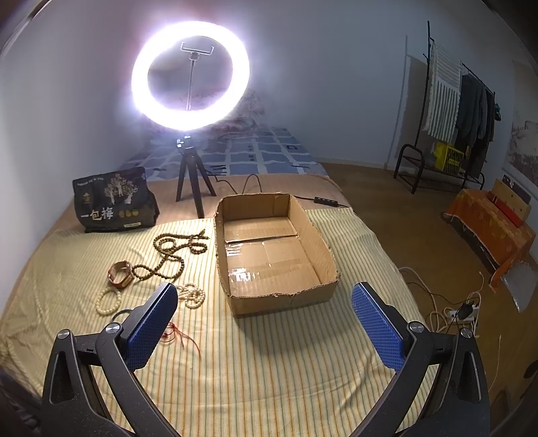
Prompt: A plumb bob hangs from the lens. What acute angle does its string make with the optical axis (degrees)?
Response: Approx. 56 degrees.

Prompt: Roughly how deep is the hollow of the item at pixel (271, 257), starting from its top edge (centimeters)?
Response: Approx. 5.7 cm.

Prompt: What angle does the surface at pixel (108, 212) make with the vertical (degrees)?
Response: Approx. 27 degrees.

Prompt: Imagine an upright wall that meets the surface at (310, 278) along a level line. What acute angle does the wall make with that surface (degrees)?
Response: Approx. 88 degrees.

